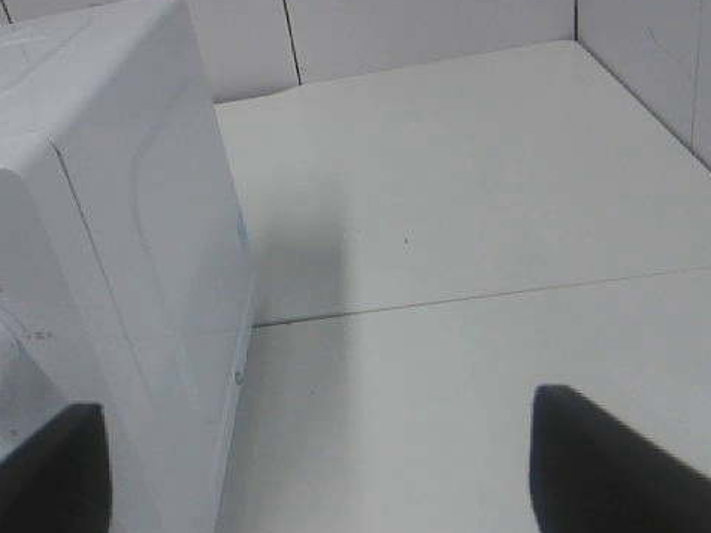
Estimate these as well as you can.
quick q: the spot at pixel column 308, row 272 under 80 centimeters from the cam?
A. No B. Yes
B.
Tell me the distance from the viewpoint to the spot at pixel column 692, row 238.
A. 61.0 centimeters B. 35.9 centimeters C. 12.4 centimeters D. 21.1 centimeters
A.
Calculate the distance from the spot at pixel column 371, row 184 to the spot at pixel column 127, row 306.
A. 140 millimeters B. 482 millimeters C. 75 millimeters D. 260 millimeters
B.
